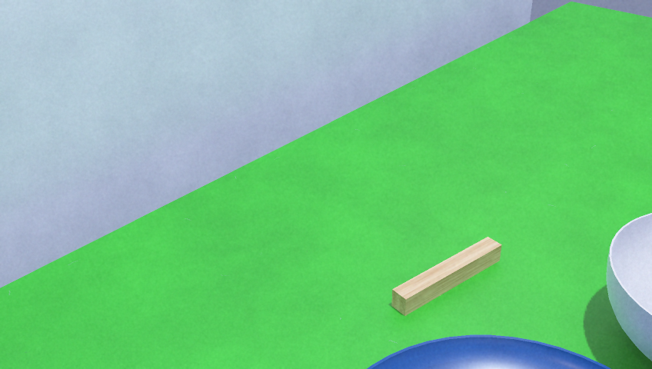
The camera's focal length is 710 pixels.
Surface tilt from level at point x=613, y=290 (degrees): 85 degrees
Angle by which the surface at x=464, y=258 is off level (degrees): 0 degrees
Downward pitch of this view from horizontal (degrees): 31 degrees
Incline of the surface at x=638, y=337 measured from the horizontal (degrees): 71 degrees
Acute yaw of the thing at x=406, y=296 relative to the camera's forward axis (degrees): 53 degrees
